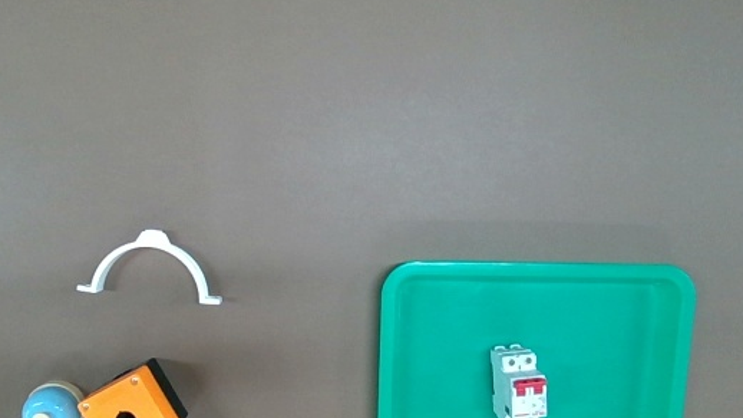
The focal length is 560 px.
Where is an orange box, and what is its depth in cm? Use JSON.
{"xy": [136, 414], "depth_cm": 55.7}
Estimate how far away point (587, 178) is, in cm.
58.6
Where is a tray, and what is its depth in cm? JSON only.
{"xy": [608, 328], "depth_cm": 61.1}
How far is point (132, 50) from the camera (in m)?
0.56
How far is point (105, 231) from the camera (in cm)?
59.2
